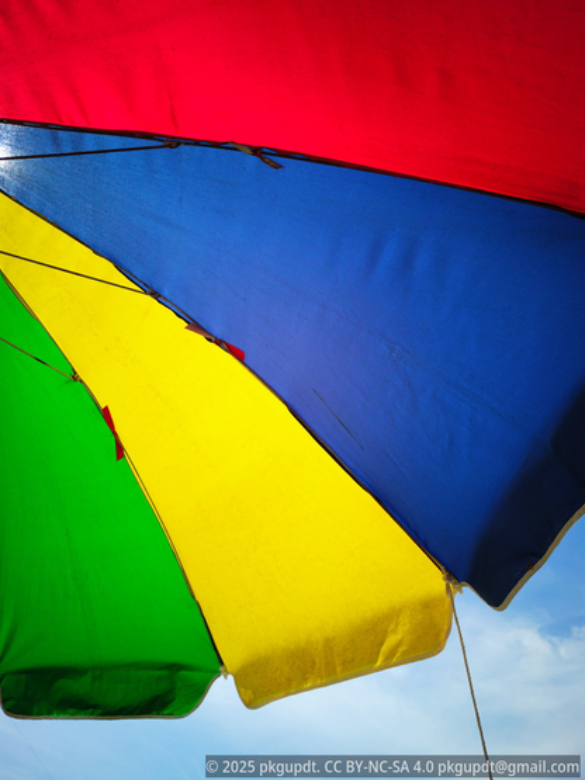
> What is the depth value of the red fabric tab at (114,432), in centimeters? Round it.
It's roughly 126 centimeters from the lens.
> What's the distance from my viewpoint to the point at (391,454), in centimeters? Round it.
It's about 110 centimeters away.
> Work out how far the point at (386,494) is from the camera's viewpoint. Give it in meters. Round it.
That's 1.13 meters.
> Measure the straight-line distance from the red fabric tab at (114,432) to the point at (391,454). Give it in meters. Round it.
Looks like 0.47 meters.
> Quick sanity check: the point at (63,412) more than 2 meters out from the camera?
Nope.
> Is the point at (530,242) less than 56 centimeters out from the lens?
Nope.
